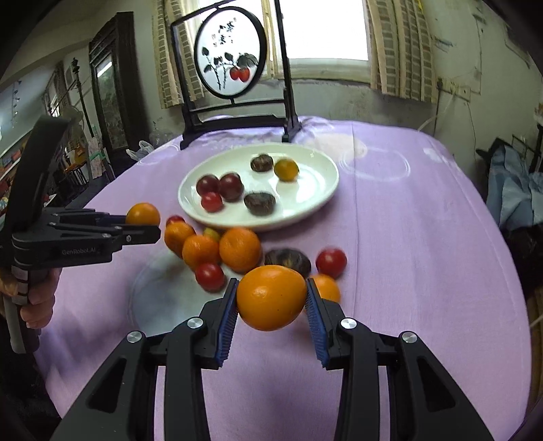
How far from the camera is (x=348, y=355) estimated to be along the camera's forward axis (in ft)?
0.198

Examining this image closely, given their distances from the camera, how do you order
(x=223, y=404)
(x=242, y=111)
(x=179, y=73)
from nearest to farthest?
(x=223, y=404) → (x=179, y=73) → (x=242, y=111)

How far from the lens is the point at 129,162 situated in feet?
4.585

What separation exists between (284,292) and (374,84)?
105.4cm

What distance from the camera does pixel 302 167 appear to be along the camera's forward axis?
1.222ft

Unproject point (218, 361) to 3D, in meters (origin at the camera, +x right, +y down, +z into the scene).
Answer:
(-0.019, 0.045, 0.060)

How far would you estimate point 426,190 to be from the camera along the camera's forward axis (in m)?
0.288

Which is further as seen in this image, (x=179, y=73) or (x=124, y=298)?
(x=179, y=73)

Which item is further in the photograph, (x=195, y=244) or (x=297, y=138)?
(x=297, y=138)

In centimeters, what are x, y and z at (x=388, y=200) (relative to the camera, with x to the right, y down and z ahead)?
(17.7, -4.6, 28.3)

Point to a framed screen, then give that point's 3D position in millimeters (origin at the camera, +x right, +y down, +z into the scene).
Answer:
(234,64), at (-103, -447, 425)

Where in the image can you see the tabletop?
(424,237)

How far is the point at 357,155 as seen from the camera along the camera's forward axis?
394 mm

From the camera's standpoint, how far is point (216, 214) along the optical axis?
0.297 metres

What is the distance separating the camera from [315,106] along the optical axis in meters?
1.000

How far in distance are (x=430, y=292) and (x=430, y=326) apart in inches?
1.60

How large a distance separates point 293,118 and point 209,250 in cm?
46.2

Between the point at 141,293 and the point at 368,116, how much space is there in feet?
3.975

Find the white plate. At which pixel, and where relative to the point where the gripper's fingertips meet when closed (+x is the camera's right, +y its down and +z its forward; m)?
(305, 210), offset (0.037, -0.060, 0.110)

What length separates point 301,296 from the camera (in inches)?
4.07
